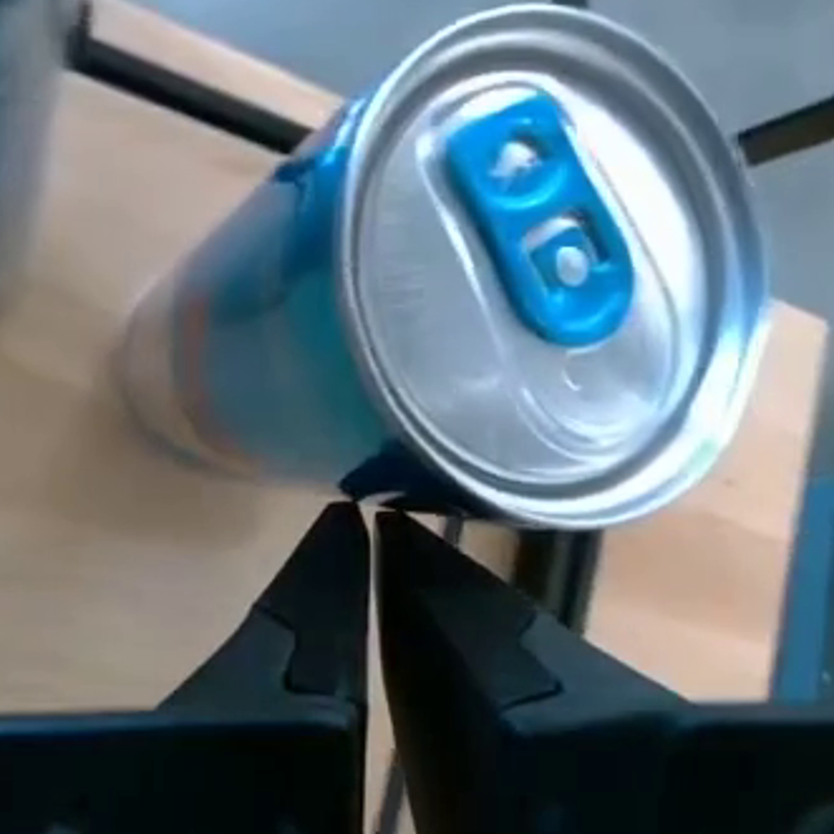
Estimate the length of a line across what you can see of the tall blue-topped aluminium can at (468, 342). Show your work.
Physical span ≈ 6.1 cm
Edge pixels: (324, 483), (709, 109)
Span in the image = √((709 − 324)² + (483 − 109)²) = 537 px
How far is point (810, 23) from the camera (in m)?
1.629
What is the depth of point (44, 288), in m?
0.198
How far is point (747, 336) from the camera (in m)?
0.090
